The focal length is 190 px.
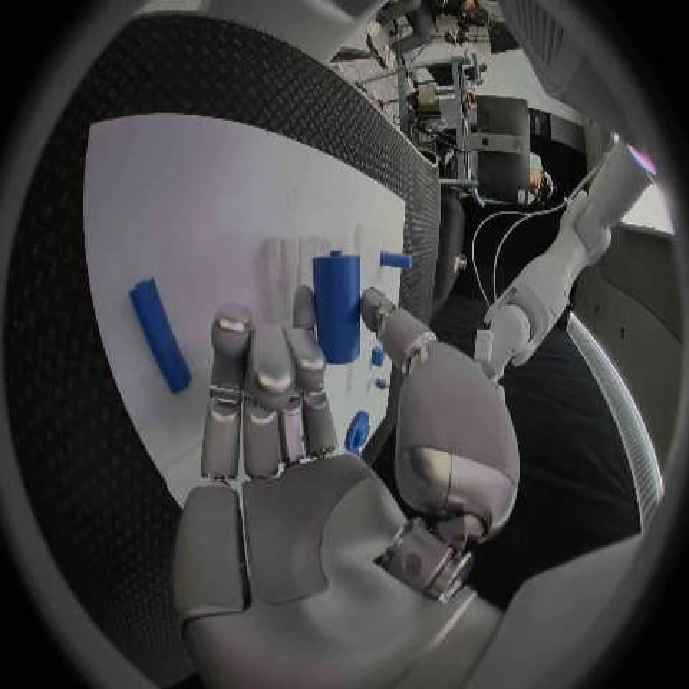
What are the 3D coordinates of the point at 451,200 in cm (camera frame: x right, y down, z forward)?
(78.2, -81.4, 108.3)

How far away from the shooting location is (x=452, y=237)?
1221mm

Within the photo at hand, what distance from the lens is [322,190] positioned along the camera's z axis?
152mm

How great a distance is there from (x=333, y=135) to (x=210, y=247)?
0.491 ft

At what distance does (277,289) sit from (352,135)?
0.17 meters

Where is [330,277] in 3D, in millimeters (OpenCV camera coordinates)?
(-6, -31, 112)

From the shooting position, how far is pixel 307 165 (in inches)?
5.27

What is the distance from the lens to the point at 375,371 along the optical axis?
32.8cm

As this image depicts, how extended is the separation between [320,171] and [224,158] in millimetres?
88

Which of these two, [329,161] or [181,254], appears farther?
[329,161]

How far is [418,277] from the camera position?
17.60 inches

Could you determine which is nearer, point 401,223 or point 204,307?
point 204,307

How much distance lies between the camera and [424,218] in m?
0.41

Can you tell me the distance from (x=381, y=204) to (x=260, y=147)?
18.0 centimetres

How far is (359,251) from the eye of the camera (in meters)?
0.21

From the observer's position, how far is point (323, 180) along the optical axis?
0.15m

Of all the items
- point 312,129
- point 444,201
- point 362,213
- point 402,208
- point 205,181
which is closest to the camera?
point 205,181
